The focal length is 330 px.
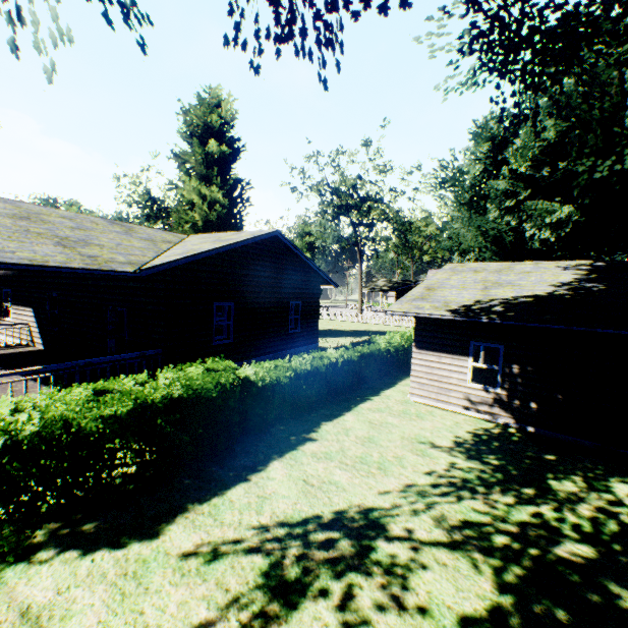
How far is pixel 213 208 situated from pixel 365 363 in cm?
1845

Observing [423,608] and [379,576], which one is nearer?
[423,608]

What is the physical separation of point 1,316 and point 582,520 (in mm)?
24597

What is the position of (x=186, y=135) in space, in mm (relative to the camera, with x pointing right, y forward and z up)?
(-10593, 27113, 14813)

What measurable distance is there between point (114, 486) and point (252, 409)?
3765 mm

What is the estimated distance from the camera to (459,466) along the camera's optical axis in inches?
319

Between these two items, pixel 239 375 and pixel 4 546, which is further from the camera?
pixel 239 375

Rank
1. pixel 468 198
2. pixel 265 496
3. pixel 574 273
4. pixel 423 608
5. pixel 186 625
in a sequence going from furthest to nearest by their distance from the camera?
pixel 468 198 → pixel 574 273 → pixel 265 496 → pixel 423 608 → pixel 186 625

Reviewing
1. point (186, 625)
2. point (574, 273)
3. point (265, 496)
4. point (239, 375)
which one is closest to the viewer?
point (186, 625)

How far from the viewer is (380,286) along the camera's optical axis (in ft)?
179

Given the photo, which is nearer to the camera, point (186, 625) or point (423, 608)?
point (186, 625)

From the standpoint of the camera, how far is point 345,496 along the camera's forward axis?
264 inches

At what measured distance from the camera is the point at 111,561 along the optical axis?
16.0 ft

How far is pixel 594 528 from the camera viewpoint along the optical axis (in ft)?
20.0

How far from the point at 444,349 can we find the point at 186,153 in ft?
85.2

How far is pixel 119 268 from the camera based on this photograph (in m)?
8.63

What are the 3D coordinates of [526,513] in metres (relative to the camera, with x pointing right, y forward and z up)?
(4.20, 6.43, -3.94)

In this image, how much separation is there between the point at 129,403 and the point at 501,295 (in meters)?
11.6

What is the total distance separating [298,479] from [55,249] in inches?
321

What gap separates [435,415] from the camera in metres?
11.5

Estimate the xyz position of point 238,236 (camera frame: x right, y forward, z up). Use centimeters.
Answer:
(-314, 1357, 322)

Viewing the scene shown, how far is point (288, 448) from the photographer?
863 cm

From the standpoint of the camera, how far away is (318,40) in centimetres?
574
